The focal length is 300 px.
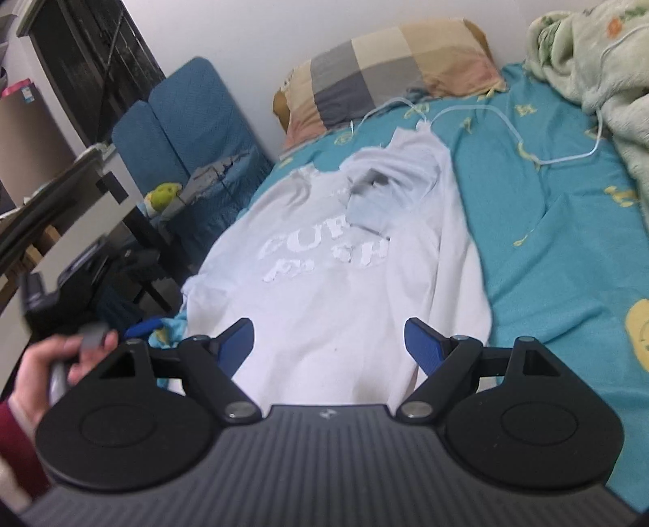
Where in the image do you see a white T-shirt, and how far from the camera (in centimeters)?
(337, 251), 36.3 centimeters

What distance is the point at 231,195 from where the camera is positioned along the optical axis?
0.993 m

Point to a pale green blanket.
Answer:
(600, 69)

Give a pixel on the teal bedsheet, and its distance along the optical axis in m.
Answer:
(548,227), 0.257 m

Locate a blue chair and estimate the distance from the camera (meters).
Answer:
(191, 134), 1.201 meters

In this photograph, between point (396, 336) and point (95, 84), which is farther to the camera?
point (95, 84)

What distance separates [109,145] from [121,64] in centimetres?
50.9

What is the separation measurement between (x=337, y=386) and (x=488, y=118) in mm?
573

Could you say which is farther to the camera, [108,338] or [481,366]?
[108,338]

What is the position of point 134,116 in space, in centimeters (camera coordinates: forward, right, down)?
(111.8, -93.7, -65.3)

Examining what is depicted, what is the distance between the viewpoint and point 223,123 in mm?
1198

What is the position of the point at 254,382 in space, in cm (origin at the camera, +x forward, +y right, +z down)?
(25.5, -6.9, 12.0)

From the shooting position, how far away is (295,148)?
871 millimetres

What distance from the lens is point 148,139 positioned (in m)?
1.176

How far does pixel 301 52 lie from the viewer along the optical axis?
3.301ft

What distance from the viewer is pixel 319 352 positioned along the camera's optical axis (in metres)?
0.264

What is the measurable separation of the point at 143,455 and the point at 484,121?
2.177ft

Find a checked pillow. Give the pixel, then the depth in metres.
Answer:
(390, 69), 0.779 metres

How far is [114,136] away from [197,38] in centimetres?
65.7

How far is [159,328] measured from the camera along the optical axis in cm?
38.7

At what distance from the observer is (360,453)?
44 millimetres

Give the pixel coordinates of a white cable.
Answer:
(484,107)

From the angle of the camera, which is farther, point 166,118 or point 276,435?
point 166,118
